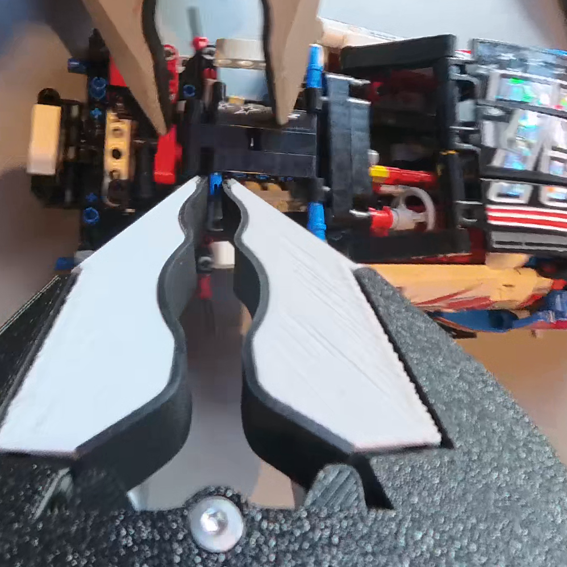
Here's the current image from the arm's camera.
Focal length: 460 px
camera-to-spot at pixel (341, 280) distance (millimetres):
97
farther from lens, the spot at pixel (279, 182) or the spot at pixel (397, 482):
spot at pixel (279, 182)
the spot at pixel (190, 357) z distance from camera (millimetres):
184
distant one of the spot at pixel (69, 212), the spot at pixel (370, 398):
spot at pixel (69, 212)
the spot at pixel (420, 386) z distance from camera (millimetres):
79
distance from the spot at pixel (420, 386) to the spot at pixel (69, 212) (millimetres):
143
